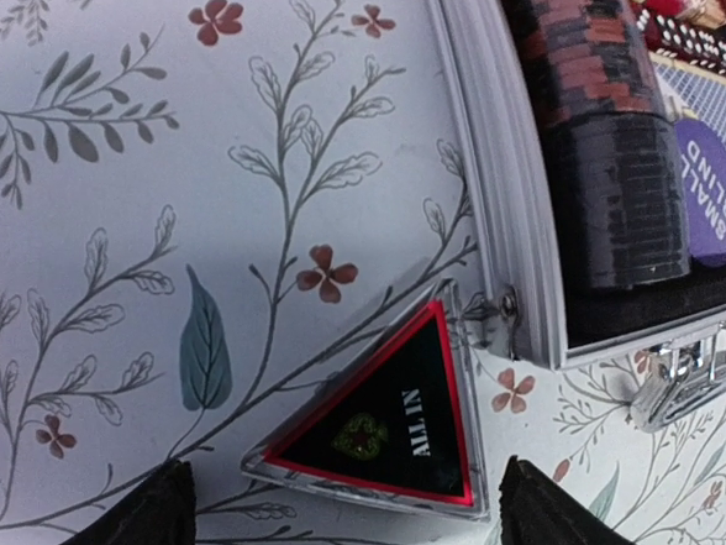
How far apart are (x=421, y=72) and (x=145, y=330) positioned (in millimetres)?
102

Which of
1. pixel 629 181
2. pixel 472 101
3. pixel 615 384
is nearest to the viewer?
pixel 629 181

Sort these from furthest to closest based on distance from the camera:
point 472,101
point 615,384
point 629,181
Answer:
1. point 615,384
2. point 472,101
3. point 629,181

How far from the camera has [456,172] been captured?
0.111 m

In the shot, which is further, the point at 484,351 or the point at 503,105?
the point at 484,351

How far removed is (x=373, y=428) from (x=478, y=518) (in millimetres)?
48

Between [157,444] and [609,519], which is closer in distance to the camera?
[157,444]

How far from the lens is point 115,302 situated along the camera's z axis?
0.092 meters

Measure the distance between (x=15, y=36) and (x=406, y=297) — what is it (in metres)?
0.146

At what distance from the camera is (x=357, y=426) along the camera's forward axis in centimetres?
9.9

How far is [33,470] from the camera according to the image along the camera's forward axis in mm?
83

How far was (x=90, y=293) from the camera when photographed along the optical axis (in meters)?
0.091

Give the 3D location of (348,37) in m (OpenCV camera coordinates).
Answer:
(-0.004, -0.067, 0.107)

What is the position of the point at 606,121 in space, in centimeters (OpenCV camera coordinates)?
(5.2, -3.2, 7.6)

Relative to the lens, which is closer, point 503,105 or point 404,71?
point 503,105

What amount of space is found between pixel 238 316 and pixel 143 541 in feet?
0.185

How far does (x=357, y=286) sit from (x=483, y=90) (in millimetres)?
57

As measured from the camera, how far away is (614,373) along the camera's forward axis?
0.120 m

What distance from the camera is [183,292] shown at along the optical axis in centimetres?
9.6

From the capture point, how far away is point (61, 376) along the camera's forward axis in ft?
0.287

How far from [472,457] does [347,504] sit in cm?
3.6

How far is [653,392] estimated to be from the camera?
10.0 centimetres

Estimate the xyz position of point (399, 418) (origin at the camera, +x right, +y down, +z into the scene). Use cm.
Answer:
(0.9, 3.6, 10.1)
